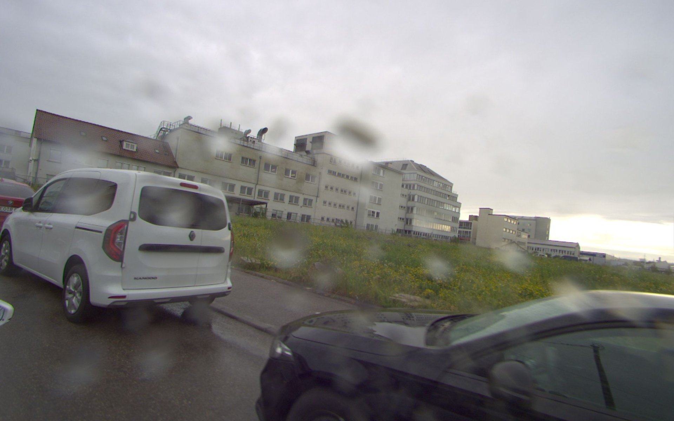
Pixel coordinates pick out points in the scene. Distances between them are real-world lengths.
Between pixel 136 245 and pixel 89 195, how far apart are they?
2.84 ft

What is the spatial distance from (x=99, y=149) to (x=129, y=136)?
7.33 meters

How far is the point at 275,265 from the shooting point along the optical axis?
8.94 m

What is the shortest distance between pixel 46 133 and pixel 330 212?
158 feet

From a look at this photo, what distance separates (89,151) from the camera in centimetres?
4505

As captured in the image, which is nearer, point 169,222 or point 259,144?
point 169,222

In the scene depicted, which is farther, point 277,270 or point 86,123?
point 86,123

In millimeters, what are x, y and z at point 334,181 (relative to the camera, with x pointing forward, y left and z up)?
(75389, 873, 7995)

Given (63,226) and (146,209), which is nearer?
(146,209)

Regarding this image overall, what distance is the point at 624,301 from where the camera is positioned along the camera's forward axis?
879 centimetres

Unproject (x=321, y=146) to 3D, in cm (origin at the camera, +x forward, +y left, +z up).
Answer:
(7394, 364, 1510)

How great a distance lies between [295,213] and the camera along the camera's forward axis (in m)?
68.8

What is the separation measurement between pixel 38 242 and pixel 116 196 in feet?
6.20

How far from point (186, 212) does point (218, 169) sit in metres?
56.4

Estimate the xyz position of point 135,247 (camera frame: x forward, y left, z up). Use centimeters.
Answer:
(384, 225, -30)

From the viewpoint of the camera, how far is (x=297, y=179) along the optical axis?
225ft

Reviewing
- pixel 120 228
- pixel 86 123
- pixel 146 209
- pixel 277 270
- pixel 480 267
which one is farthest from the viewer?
pixel 86 123

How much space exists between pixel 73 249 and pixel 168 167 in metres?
53.3

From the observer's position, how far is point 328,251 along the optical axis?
11725 millimetres

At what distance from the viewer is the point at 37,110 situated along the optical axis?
149 ft

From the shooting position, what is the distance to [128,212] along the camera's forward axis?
12.6 ft

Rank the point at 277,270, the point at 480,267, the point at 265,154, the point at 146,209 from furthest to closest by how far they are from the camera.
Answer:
the point at 265,154, the point at 480,267, the point at 277,270, the point at 146,209

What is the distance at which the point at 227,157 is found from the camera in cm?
5816
